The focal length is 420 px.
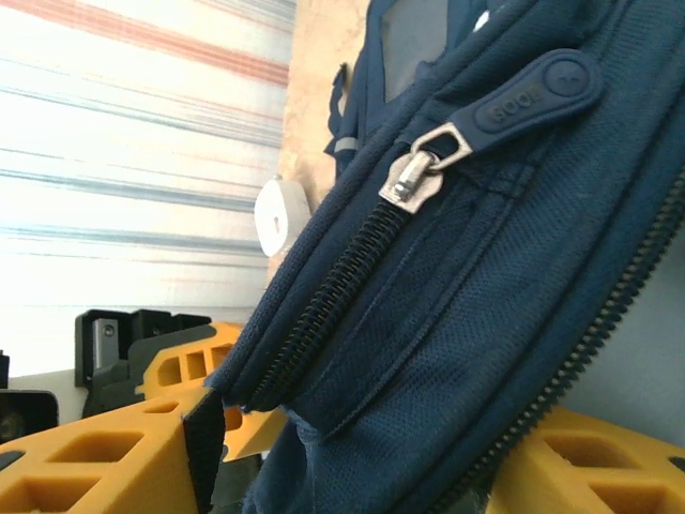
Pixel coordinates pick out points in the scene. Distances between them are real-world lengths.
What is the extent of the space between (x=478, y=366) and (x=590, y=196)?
31 millimetres

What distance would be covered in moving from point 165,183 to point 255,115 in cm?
18.7

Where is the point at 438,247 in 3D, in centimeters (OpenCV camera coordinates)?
(1.6, -0.1, 7.3)

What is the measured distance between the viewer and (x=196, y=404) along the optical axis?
3.20 inches

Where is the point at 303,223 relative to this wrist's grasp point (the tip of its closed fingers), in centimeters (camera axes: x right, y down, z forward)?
(-5.4, -7.8, 44.8)

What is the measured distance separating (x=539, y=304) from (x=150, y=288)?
698 mm

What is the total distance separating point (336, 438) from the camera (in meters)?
0.077

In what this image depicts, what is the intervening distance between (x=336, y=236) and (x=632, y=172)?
47mm

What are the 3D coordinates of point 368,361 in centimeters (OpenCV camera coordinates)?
(0.4, 1.9, 7.5)

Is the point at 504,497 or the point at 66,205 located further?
the point at 66,205

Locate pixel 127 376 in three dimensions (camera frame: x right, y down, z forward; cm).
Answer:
(-9.4, 5.2, 18.1)

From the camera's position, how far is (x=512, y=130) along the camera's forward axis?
0.220ft

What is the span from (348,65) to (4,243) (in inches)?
20.49

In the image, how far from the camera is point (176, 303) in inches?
27.25

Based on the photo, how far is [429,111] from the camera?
0.073 m

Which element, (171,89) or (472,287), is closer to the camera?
(472,287)

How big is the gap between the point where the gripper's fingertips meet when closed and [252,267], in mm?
671

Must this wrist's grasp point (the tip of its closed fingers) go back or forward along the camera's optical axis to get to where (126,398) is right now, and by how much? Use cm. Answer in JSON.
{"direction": "forward", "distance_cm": 8.1}

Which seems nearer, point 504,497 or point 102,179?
point 504,497

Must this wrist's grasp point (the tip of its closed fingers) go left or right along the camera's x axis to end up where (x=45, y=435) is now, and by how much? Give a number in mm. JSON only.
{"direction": "left", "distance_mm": 51}

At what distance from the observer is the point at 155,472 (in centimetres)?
6.4

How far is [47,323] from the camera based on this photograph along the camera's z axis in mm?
610

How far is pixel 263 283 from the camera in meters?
0.760

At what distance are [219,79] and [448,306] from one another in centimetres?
69.7

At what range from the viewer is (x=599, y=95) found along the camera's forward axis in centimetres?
6.5
